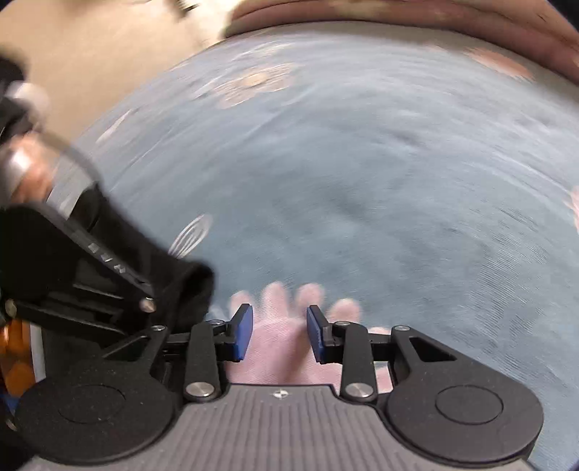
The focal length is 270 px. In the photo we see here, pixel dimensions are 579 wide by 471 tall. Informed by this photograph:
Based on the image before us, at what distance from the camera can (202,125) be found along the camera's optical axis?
0.34m

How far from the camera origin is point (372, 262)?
157 millimetres

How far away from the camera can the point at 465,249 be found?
0.14m

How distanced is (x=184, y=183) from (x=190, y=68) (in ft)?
1.94

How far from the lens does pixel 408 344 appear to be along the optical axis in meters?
0.07

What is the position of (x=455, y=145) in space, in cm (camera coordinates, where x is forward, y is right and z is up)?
(18.6, 15.0, 8.7)

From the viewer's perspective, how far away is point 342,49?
1.233ft

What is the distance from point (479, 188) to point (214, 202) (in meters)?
0.22

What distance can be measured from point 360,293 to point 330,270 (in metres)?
0.02

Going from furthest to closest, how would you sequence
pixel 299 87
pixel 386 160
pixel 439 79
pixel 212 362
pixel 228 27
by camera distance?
pixel 228 27, pixel 299 87, pixel 439 79, pixel 386 160, pixel 212 362

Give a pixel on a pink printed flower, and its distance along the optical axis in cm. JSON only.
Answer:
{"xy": [286, 348], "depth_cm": 14.5}

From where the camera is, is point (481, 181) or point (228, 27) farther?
point (228, 27)

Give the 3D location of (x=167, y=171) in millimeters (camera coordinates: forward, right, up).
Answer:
(297, -139, 90)

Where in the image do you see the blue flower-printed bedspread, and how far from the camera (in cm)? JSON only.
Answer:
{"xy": [362, 163], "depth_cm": 20.5}

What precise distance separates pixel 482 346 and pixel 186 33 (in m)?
1.78

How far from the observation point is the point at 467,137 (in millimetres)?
186

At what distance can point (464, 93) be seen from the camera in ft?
0.73

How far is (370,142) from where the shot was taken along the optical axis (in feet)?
0.71

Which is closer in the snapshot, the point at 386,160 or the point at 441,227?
the point at 441,227
